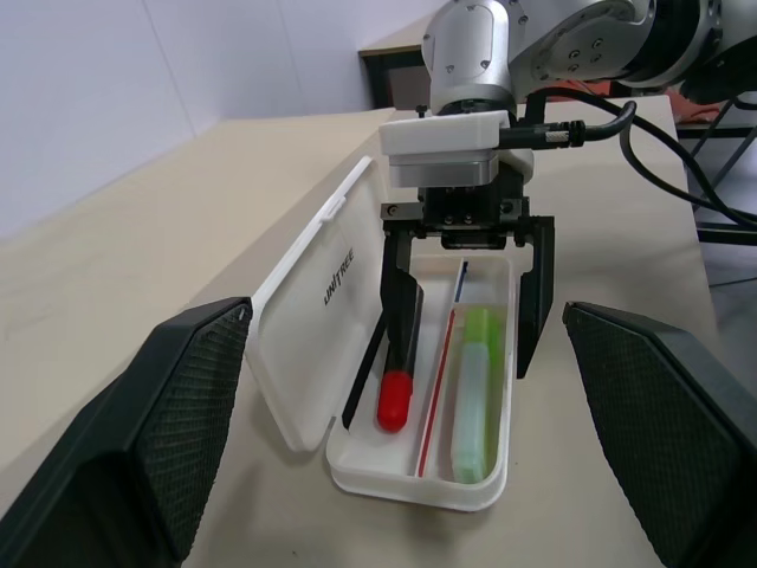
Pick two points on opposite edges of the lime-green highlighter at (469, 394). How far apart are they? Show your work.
Physical span ≈ 1.6 cm
Endpoints: (457, 394), (487, 396)
Apparent span = √((487 - 457)² + (396 - 394)²) = 30 px
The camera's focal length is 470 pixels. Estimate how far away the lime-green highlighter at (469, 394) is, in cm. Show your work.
Depth = focal length · physical span / apparent span = 470 · 1.6 / 30 = 25.1 cm
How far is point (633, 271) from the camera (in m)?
0.323
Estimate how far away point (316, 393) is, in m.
0.234
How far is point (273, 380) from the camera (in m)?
0.195
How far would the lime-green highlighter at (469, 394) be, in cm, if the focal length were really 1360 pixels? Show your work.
Depth = focal length · physical span / apparent span = 1360 · 1.6 / 30 = 72.5 cm
